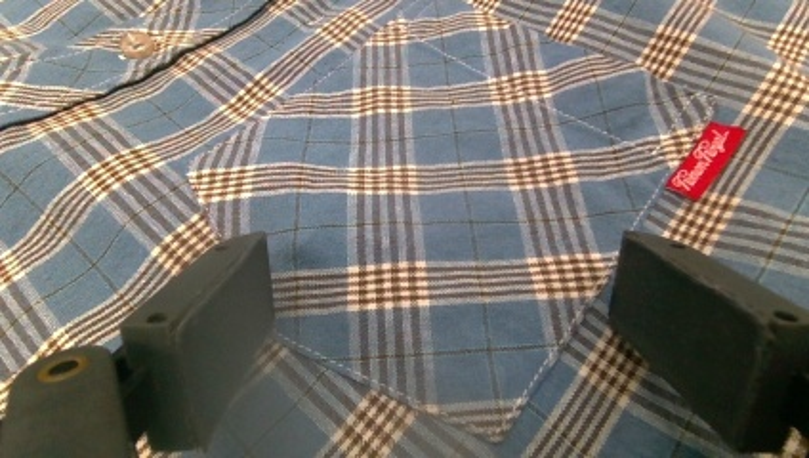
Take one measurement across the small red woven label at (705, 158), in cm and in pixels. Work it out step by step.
Physical span ≈ 1.1 cm
Endpoints: (693, 150), (721, 169)
Span in the image = √((721 - 693)² + (169 - 150)²) = 34 px
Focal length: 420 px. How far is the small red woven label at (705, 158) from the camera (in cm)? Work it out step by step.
Distance = focal length · physical span / span in the image = 420 · 1.1 / 34 = 13.6 cm
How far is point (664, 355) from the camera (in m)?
0.080
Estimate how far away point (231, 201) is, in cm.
13.5
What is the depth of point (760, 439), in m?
0.064
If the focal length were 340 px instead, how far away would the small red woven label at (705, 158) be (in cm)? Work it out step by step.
Distance = focal length · physical span / span in the image = 340 · 1.1 / 34 = 11.0 cm
